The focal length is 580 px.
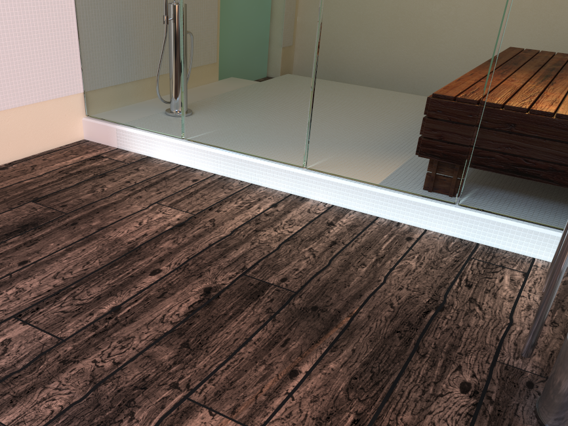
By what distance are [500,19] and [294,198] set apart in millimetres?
1103

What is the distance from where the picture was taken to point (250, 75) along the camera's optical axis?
8.50 ft

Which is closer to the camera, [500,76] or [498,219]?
[500,76]

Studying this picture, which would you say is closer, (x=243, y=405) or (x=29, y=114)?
(x=243, y=405)

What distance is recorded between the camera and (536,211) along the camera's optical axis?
2.22 metres

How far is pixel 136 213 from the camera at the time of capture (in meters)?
2.40

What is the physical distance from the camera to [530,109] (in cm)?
209

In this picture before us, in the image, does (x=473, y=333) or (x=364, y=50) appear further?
(x=364, y=50)

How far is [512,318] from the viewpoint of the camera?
1.88 metres

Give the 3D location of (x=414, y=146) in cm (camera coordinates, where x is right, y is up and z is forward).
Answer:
(52, 27, 235)

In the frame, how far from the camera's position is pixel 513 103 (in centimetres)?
211

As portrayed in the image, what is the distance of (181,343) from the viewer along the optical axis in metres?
1.65

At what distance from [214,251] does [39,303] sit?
0.64m

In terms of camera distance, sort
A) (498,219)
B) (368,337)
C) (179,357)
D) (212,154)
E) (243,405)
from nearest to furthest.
(243,405) < (179,357) < (368,337) < (498,219) < (212,154)

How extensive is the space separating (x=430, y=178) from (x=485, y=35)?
0.58 m

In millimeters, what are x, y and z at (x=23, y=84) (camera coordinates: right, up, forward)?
(-1256, 619, 2785)

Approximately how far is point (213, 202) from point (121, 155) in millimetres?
765

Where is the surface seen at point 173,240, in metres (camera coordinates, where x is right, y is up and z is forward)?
(-0.42, -0.11, 2.20)

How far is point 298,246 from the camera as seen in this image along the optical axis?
222cm

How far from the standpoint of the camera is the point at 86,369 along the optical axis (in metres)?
1.52

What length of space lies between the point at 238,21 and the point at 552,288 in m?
1.69

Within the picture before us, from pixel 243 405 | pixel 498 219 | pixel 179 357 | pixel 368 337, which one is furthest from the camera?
pixel 498 219

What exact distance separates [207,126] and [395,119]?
94 centimetres
